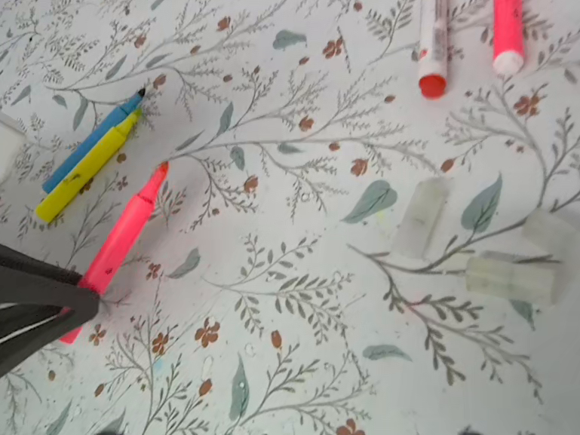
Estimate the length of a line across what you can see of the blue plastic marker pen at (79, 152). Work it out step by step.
True size ≈ 11.5 cm
Opposite edges: (43, 187), (145, 90)
Size in pixels = √((145 − 43)² + (187 − 90)²) = 141 px
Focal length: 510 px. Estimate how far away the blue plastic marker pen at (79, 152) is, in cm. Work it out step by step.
Depth = focal length × true size ÷ size in pixels = 510 × 11.5 ÷ 141 = 41.6 cm
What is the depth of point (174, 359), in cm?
30.4
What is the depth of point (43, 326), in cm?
28.8
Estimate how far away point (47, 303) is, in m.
0.277
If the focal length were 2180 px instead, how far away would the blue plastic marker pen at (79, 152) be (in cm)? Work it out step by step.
Depth = focal length × true size ÷ size in pixels = 2180 × 11.5 ÷ 141 = 177.8 cm
